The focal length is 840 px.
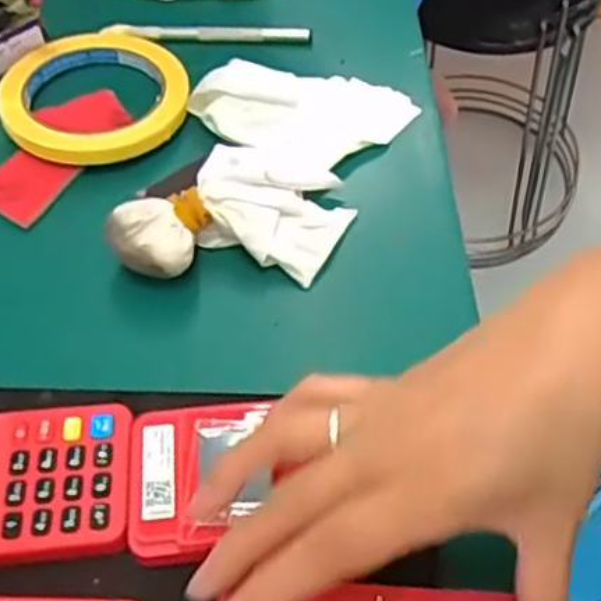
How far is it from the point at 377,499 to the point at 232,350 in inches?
6.16

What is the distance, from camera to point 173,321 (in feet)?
1.372

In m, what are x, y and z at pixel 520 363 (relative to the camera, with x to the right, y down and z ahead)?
(0.078, 0.022, 0.292)

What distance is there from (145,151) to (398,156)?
141mm

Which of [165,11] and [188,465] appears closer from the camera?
[188,465]

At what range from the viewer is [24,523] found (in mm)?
344

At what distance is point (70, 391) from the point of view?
0.395m

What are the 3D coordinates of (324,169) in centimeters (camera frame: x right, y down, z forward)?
(1.3, -7.1, 45.2)

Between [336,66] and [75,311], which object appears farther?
[336,66]

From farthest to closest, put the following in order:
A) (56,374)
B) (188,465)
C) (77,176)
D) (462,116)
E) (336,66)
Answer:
(462,116), (336,66), (77,176), (56,374), (188,465)

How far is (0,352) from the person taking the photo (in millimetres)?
411

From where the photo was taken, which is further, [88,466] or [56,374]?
[56,374]

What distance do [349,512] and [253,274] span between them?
18.3cm

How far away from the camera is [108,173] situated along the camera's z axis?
0.471m

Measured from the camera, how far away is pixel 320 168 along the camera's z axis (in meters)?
0.451

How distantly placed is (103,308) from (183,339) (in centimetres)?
4.3

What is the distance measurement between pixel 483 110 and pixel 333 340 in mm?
1109

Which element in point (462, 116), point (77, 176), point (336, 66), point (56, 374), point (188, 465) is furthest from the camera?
point (462, 116)

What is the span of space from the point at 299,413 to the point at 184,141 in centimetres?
22.9

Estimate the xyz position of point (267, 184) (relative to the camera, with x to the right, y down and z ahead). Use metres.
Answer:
(-0.017, -0.060, 0.434)

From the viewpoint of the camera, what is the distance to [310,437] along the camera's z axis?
0.988 feet

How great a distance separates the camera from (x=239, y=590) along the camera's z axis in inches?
11.16

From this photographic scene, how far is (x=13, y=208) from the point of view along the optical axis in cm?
46.1
